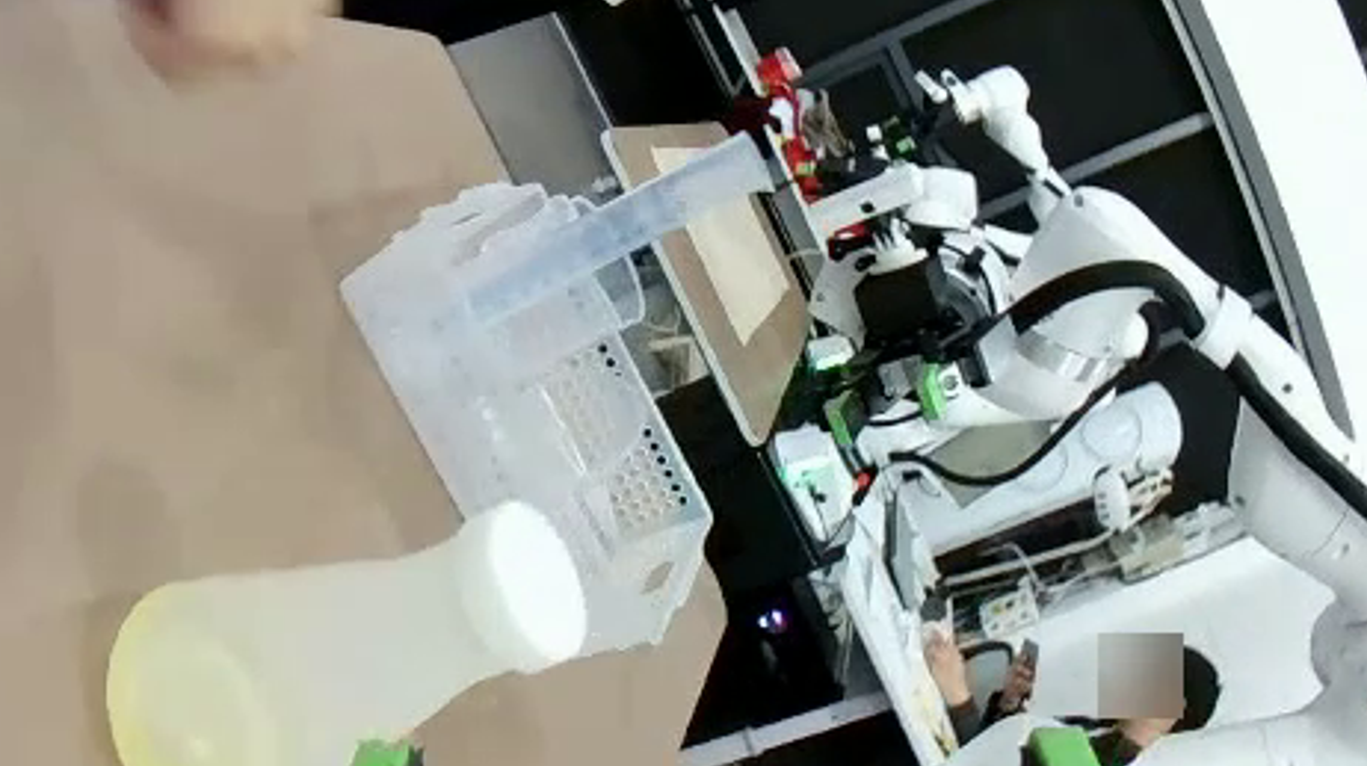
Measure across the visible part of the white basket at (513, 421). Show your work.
True size ≈ 29.0 cm
Edges: (442, 208), (670, 613)
Size in the image = √((670 - 442)² + (613 - 208)²) = 465 px
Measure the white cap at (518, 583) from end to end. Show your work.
True size ≈ 5.0 cm
Edges: (483, 513), (557, 661)
Size in the image = √((557 - 483)² + (661 - 513)²) = 165 px
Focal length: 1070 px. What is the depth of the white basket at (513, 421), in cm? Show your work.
Distance from the camera = focal length · true size / size in the image = 1070 · 29.0 / 465 = 66.7 cm
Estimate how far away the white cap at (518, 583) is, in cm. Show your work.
Distance from the camera = focal length · true size / size in the image = 1070 · 5.0 / 165 = 32.4 cm
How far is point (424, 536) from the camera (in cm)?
58.3
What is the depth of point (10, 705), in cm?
29.5
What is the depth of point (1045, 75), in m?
4.182
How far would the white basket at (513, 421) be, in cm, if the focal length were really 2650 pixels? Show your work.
Distance from the camera = focal length · true size / size in the image = 2650 · 29.0 / 465 = 165.3 cm
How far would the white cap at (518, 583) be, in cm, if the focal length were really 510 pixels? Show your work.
Distance from the camera = focal length · true size / size in the image = 510 · 5.0 / 165 = 15.5 cm
